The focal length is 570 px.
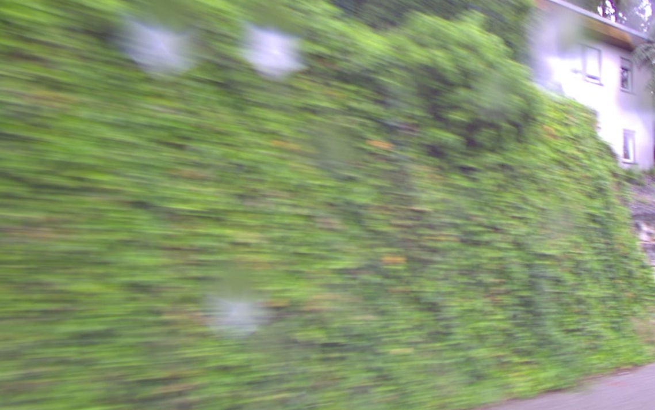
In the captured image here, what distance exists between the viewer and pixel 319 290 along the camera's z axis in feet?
14.7

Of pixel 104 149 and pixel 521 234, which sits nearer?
pixel 104 149

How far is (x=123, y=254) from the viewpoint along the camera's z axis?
12.2 feet

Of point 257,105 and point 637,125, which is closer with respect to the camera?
point 257,105

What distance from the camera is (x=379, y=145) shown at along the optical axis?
5354 millimetres

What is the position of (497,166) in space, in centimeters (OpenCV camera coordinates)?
(193, -43, 633)

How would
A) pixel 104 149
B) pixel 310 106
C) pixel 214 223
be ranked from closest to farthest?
pixel 104 149 < pixel 214 223 < pixel 310 106

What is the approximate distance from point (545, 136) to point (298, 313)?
15.1ft

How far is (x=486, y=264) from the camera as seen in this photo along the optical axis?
5.68 metres

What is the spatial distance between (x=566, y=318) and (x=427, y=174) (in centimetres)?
245

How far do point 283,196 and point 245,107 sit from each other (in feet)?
2.58

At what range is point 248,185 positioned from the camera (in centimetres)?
443

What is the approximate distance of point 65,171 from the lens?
3.71 m

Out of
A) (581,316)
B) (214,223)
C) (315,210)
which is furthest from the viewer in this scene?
(581,316)

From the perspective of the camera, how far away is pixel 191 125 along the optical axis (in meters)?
4.34

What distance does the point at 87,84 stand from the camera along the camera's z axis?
157 inches

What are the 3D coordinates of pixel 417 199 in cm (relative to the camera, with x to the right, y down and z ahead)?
(84, -5, 521)

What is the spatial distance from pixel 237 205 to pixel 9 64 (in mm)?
1579

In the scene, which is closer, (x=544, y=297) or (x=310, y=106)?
(x=310, y=106)

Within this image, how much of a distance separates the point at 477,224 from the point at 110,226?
3470 mm

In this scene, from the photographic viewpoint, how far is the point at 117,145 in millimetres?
3948

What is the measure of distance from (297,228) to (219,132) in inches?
35.6

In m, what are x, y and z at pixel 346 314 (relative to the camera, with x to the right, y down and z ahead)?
(0.15, 0.82, 4.42)
